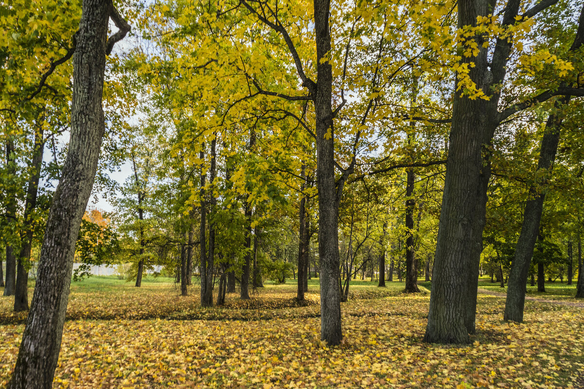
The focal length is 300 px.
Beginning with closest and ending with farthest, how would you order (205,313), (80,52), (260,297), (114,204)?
(80,52), (205,313), (260,297), (114,204)

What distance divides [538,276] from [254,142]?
21.2 m

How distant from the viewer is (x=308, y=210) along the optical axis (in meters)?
9.68

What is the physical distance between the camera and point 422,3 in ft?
15.3

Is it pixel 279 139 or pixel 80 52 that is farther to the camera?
pixel 279 139

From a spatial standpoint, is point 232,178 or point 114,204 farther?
point 114,204

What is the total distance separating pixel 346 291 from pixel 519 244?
746 centimetres

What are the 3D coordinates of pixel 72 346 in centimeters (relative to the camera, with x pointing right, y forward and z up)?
(-429, 579, -299)

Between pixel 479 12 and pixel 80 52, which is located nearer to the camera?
pixel 80 52

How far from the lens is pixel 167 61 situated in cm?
608

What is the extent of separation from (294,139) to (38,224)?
8.45 m

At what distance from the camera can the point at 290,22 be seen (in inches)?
275

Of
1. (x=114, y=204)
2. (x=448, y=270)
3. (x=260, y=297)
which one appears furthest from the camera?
(x=114, y=204)

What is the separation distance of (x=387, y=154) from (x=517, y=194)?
380 cm

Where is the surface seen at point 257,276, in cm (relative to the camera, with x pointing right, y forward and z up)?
(-175, 1508, -421)

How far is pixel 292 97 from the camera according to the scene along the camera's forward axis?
659 cm

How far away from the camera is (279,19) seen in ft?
23.7

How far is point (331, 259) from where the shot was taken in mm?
6125

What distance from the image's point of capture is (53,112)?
707 centimetres

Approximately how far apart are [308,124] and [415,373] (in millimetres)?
6638

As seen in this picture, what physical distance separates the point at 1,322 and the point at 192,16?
10294 millimetres

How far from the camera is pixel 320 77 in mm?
6285

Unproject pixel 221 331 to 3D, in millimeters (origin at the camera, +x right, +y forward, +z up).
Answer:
(-1772, 7441, -3451)
